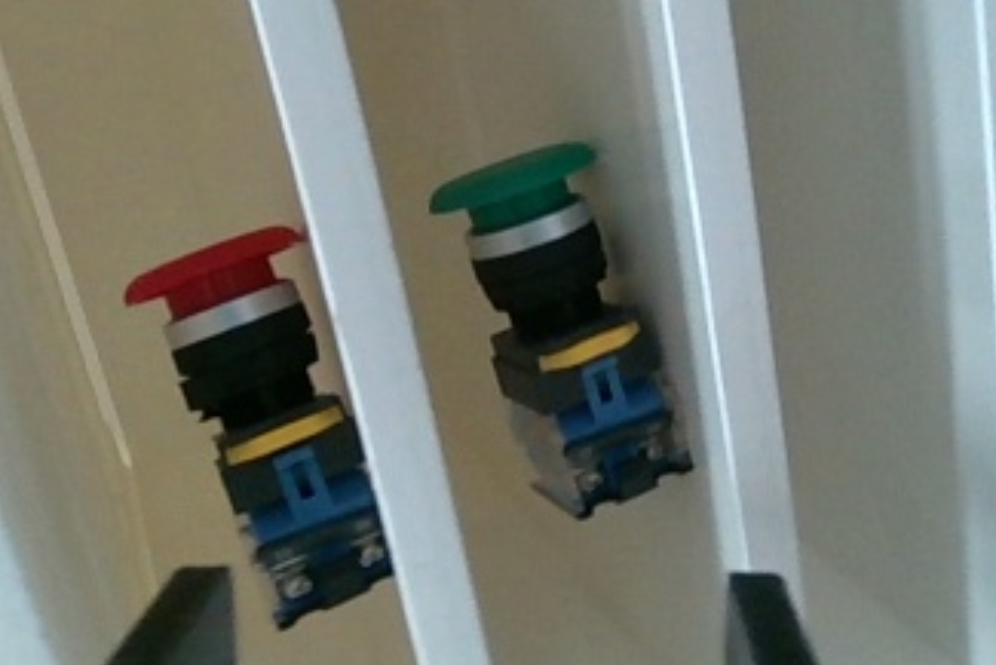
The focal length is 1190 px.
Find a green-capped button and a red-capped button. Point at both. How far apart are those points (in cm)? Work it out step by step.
Green-capped button: pixel (516, 188), depth ≈ 25.6 cm
Red-capped button: pixel (222, 271), depth ≈ 24.8 cm
Offset in the image plane ≈ 6.4 cm
Depth offset = 25.6 − 24.8 = 0.8 cm
Total distance = √(offset in the image plane² + depth offset²) = √(6.4² + 0.8²) = 6.4 cm
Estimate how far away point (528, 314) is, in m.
0.262
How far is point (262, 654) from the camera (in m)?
0.304
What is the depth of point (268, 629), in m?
0.308
